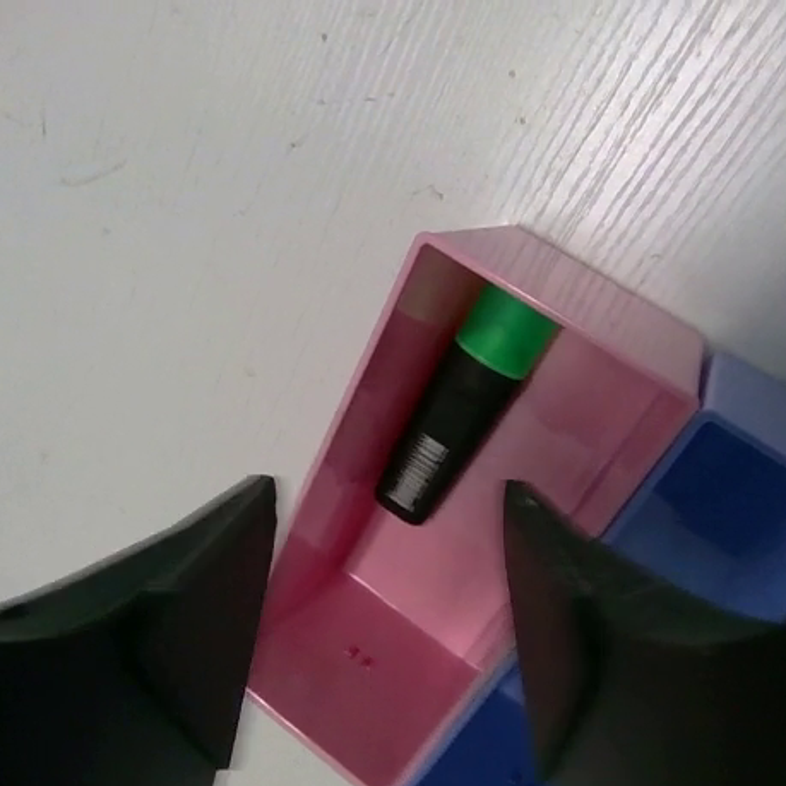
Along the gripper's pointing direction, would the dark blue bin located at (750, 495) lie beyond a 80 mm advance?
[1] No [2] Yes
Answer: 1
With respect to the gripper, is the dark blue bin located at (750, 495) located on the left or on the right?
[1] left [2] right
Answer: 2
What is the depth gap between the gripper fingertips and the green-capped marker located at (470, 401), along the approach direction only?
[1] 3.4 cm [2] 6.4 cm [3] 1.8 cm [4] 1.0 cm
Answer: 2
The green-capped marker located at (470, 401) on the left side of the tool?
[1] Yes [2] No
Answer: 2
